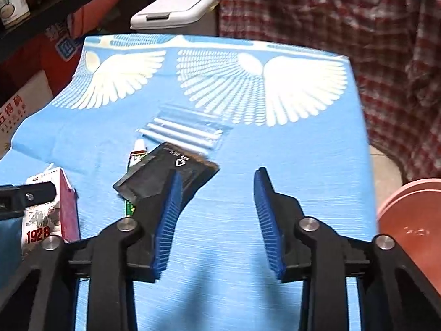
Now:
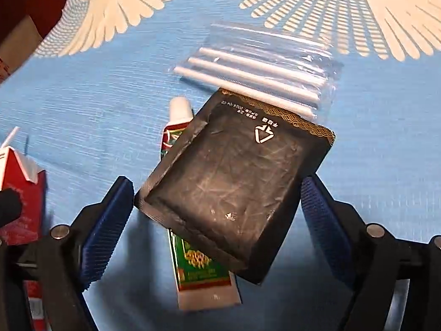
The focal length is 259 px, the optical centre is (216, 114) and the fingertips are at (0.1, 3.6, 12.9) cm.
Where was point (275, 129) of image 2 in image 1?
[186, 161]
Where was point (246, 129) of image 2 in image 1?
[172, 159]
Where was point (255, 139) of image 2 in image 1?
[175, 164]
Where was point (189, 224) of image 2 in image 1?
[136, 196]
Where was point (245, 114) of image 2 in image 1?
[173, 154]
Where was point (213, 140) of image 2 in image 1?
[156, 163]
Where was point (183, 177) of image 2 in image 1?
[139, 177]
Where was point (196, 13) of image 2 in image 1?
[158, 95]
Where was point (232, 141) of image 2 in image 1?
[164, 164]
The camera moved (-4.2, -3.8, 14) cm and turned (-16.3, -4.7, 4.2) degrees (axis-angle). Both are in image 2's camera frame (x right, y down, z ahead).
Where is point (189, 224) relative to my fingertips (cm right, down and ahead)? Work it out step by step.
In image 1: (136, 196)
Lens distortion: small
With the camera's turn undone = (136, 196) rotated by (16.3, 4.7, -4.2) degrees = (165, 123)
Shift in y = 123 - 224 = -101 px
Pixels from centre = 123 - 114 = 9 px
Depth = (focal length * move down - pixels from centre * move ahead) / shift = (259 * (-3.8) - 9 * 14) / (-101) = (-984.2 - 126) / (-101) = -1110.2 / (-101) = 11.0 cm
Right of the camera: about -1.2 cm
Down from the camera: about 5.0 cm
Offset = (right, down, depth) - fingertips = (-1.2, 5.0, 11.0) - (0.1, 3.6, 12.9) = (-1.3, 1.4, -1.9) cm
Between the fingers? yes
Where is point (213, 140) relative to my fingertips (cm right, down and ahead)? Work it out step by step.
In image 1: (156, 163)
Lens distortion: small
With the camera's turn undone = (156, 163) rotated by (16.3, 4.7, -4.2) degrees = (180, 92)
Shift in y = 92 - 140 = -48 px
Pixels from centre = 92 - 114 = -22 px
Depth = (focal length * move down - pixels from centre * move ahead) / shift = (259 * (-3.8) - (-22) * 14) / (-48) = (-984.2 - (-308)) / (-48) = -676.2 / (-48) = 14.1 cm
Right of the camera = (x - centre x) * depth / focal length = (213 - 216) * 14.1 / 259 = -0.2 cm
Down from the camera = (y - centre y) * depth / focal length = (140 - 114) * 14.1 / 259 = 1.4 cm
Offset = (right, down, depth) - fingertips = (-0.2, 1.4, 14.1) - (0.1, 3.6, 12.9) = (-0.3, -2.2, 1.2) cm
Between the fingers? no
